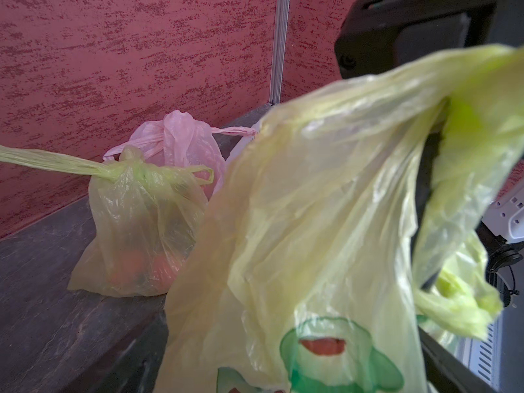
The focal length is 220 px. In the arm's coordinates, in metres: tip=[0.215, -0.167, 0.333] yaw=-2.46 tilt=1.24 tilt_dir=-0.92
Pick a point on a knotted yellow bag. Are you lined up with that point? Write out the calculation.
Knotted yellow bag: at (139, 231)
Going straight down, the gripper lands: below the image
Gap right in the image ≈ -0.183 m
Gap up in the image ≈ 0.162 m
Image right, in the arm's axes = (cos(yaw), sin(yaw)) = (cos(-2.46), sin(-2.46)) = (-0.777, -0.630)
Image up, in the arm's axes = (-sin(yaw), cos(yaw)) = (0.630, -0.777)
Move = gap right · image right + gap up · image up = -0.183 · (-0.777, -0.630) + 0.162 · (0.630, -0.777) = (0.244, -0.011) m
Goal = tip + move = (0.215, -0.167) + (0.244, -0.011) = (0.459, -0.178) m
Distance to move = √(0.244² + (-0.011)²) = 0.244 m
Lined up (within 0.02 m)? 0.244 ≥ 0.02, so no
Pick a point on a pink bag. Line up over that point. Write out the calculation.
Pink bag: at (187, 142)
Going straight down, the gripper lands: below the image
Gap right in the image ≈ -0.158 m
Gap up in the image ≈ 0.347 m
Image right, in the arm's axes = (cos(yaw), sin(yaw)) = (cos(-2.46), sin(-2.46)) = (-0.777, -0.630)
Image up, in the arm's axes = (-sin(yaw), cos(yaw)) = (0.630, -0.777)
Move = gap right · image right + gap up · image up = -0.158 · (-0.777, -0.630) + 0.347 · (0.630, -0.777) = (0.341, -0.170) m
Goal = tip + move = (0.215, -0.167) + (0.341, -0.170) = (0.556, -0.337) m
Distance to move = √(0.341² + (-0.170)²) = 0.381 m
Lined up already (within 0.02 m)? 0.381 ≥ 0.02, so no
